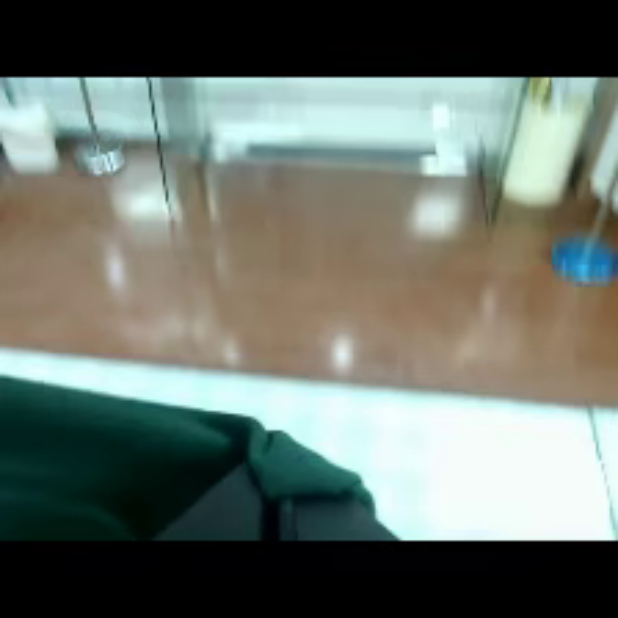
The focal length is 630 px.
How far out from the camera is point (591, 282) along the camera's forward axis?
0.903m

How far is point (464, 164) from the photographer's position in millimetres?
1137
